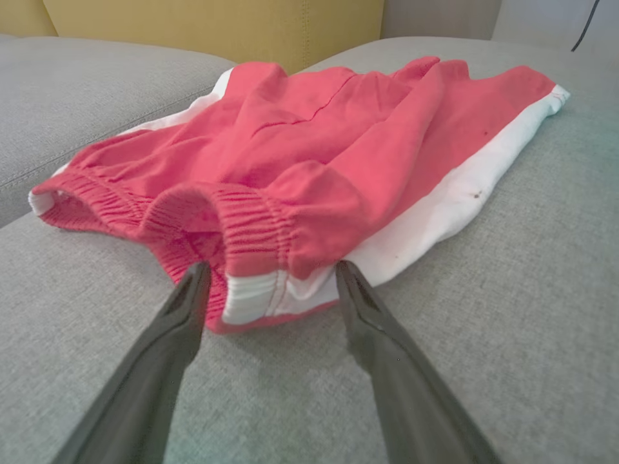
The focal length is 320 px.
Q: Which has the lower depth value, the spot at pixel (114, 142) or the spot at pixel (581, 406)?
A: The spot at pixel (581, 406)
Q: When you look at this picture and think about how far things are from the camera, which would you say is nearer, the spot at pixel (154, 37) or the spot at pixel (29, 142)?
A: The spot at pixel (29, 142)
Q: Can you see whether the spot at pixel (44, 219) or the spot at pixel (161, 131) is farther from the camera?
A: The spot at pixel (161, 131)
